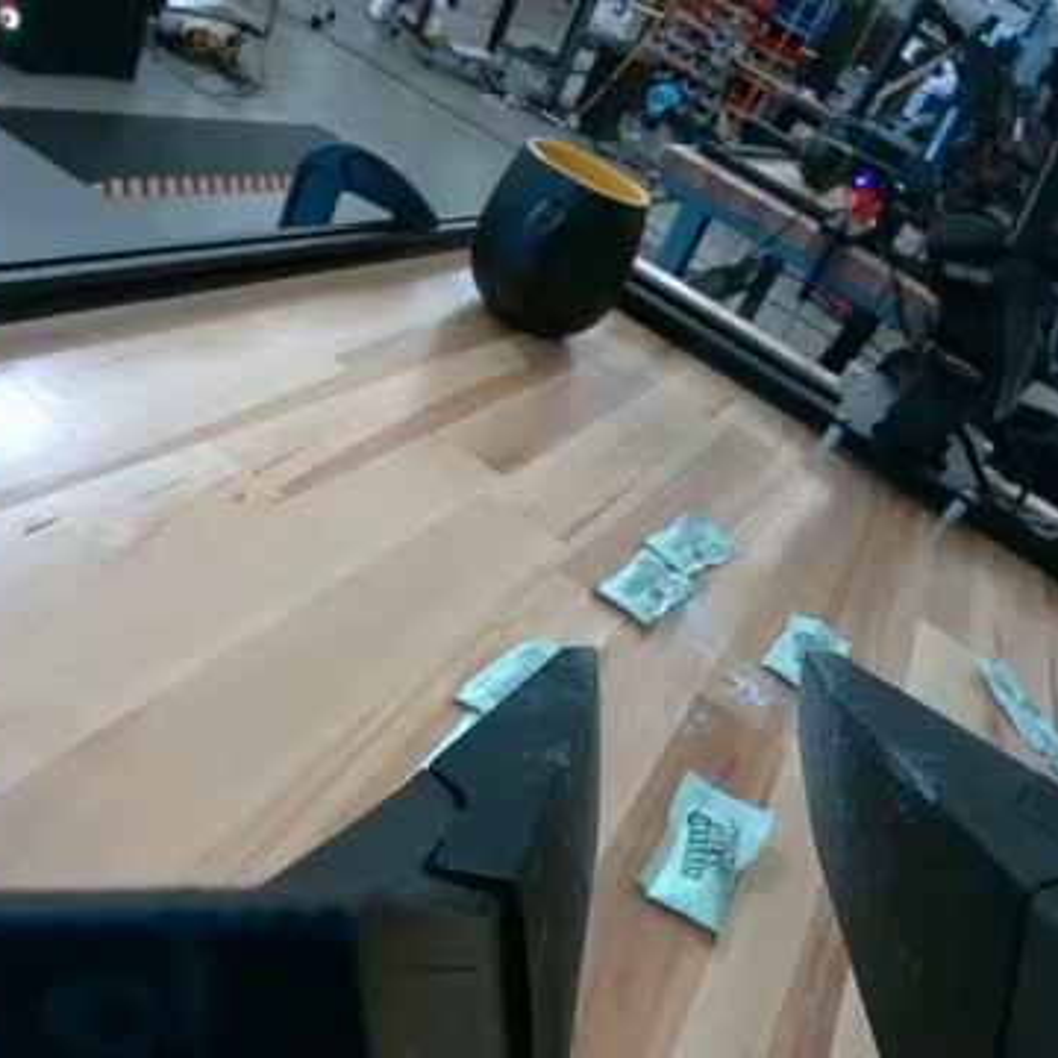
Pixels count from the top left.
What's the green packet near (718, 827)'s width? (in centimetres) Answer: About 2.8 centimetres
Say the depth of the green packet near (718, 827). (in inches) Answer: About 13.1 inches
